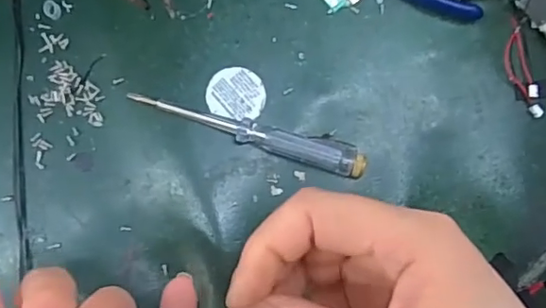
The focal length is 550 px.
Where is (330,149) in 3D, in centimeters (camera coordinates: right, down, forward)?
(3.3, -0.2, 31.7)

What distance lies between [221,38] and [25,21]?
0.117 metres

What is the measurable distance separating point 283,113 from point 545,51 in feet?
0.524

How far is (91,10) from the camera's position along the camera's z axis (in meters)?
0.329

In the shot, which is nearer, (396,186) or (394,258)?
(394,258)

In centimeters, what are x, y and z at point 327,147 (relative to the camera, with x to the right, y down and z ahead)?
(3.1, -0.4, 31.7)

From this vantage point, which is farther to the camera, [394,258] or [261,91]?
[261,91]

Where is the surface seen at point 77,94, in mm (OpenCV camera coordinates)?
(-115, -35, 325)

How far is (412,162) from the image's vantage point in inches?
12.86

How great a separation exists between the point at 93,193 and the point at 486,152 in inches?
9.12

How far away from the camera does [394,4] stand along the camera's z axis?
33.3cm

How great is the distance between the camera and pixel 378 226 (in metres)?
0.181

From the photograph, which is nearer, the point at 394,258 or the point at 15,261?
the point at 394,258

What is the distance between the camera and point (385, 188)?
1.065 feet

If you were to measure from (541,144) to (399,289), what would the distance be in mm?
196

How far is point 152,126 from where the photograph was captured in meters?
0.319

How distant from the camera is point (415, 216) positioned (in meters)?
0.179

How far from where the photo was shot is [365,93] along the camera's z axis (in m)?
0.329

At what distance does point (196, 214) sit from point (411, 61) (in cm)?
15.7

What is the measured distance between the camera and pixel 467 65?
33.2 centimetres
